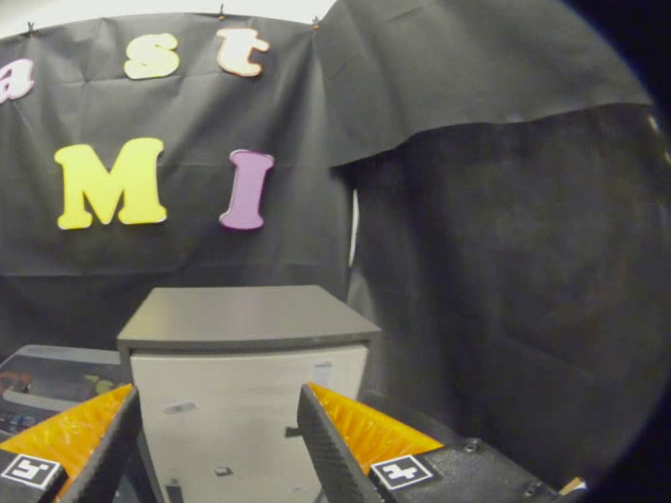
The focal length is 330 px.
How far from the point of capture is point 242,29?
2.600ft

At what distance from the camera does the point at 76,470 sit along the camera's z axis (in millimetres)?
51

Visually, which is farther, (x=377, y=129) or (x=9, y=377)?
(x=377, y=129)

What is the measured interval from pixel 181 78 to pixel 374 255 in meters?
0.817

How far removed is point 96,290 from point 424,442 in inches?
37.03

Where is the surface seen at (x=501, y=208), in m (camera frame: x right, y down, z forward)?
(0.334, -0.097, 0.579)

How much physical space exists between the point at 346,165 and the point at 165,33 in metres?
0.746

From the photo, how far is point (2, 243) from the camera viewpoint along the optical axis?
1.853ft

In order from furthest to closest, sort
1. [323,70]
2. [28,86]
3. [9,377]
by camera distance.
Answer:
[323,70] → [28,86] → [9,377]

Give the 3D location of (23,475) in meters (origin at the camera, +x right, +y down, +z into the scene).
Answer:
(-0.072, 0.068, 0.033)

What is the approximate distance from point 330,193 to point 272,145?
23.2cm

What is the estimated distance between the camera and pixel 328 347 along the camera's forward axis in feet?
1.404

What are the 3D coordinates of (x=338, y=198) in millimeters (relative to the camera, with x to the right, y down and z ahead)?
(15, -178, 967)

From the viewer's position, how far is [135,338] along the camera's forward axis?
1.058 feet

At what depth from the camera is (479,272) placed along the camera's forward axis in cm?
64.8

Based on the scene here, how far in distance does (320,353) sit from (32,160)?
35.72 inches

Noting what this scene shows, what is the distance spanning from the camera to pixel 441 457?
0.265 ft

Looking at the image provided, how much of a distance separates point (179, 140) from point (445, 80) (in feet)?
2.236

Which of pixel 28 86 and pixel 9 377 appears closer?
pixel 9 377

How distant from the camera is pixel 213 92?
0.785 meters

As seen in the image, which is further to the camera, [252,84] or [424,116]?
[252,84]

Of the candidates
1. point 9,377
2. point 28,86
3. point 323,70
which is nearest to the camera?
point 9,377

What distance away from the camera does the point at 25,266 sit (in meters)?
0.610
